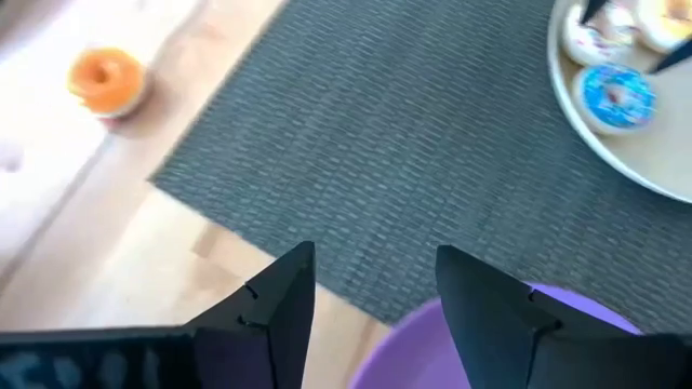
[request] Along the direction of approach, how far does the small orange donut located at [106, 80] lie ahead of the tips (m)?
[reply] 0.145
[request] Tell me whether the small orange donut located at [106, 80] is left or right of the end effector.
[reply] left
